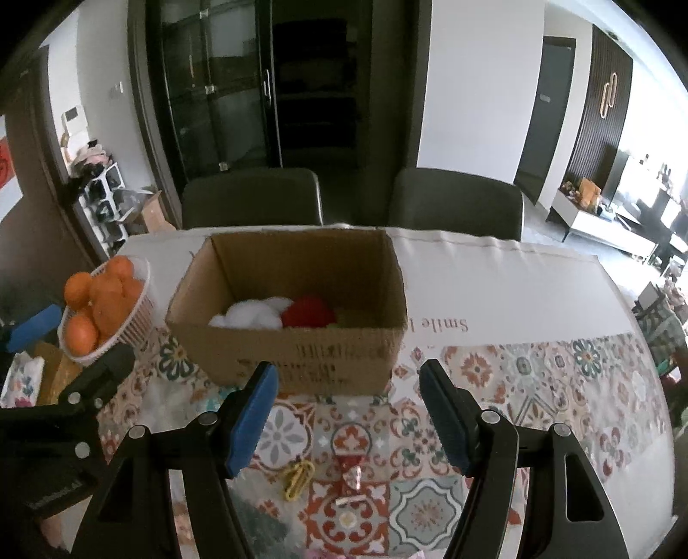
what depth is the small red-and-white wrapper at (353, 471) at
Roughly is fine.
10in.
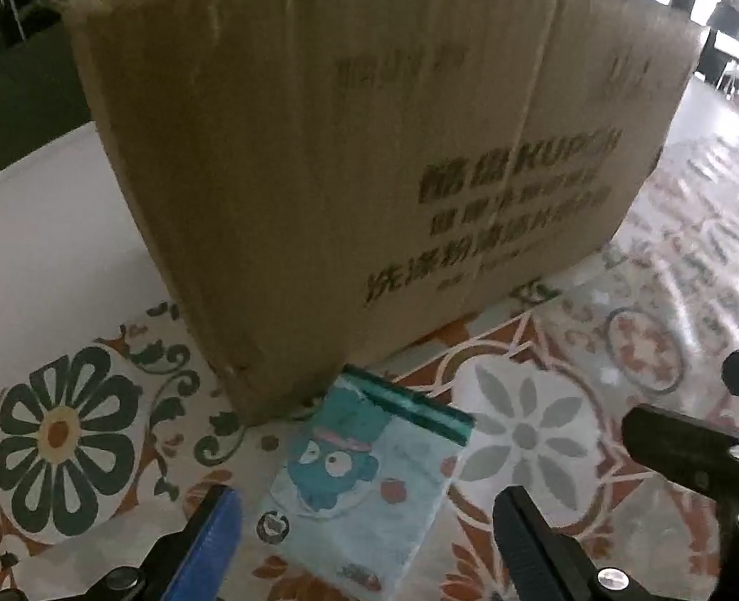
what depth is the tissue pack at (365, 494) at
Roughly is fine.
5in.
